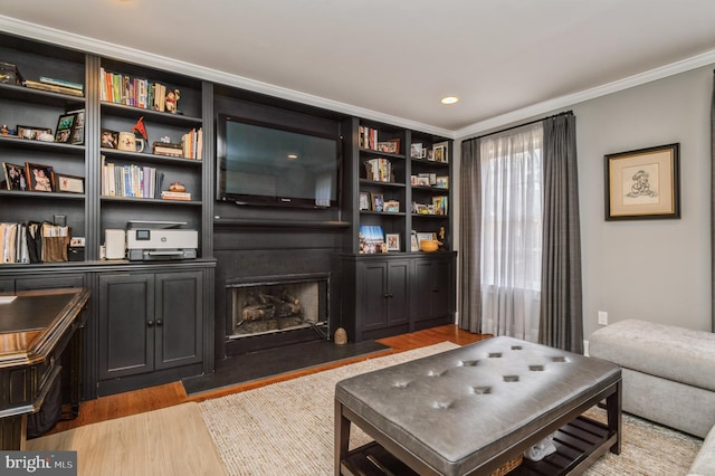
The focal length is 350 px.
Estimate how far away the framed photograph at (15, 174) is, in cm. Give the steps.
Edges: (14, 164), (14, 190)
Actual size ~ 17.2 cm
Size in the image = 190 - 164 = 26 px
Depth = focal length * actual size / size in the image = 350 * 17.2 / 26 = 231.5 cm
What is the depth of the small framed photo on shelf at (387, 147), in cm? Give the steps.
Edges: (377, 145), (400, 146)
Actual size ~ 27.6 cm
Size in the image = sqrt((400 - 377)**2 + (146 - 145)**2) = 23 px
Depth = focal length * actual size / size in the image = 350 * 27.6 / 23 = 420.0 cm
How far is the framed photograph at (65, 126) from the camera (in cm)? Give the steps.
Edges: (68, 113), (61, 143)
Actual size ~ 21.2 cm
Size in the image = sqrt((68 - 61)**2 + (143 - 113)**2) = 31 px
Depth = focal length * actual size / size in the image = 350 * 21.2 / 31 = 239.4 cm
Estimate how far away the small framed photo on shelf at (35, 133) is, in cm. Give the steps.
Edges: (16, 131), (53, 135)
Actual size ~ 25.0 cm
Size in the image = sqrt((53 - 16)**2 + (135 - 131)**2) = 37 px
Depth = focal length * actual size / size in the image = 350 * 25.0 / 37 = 236.5 cm
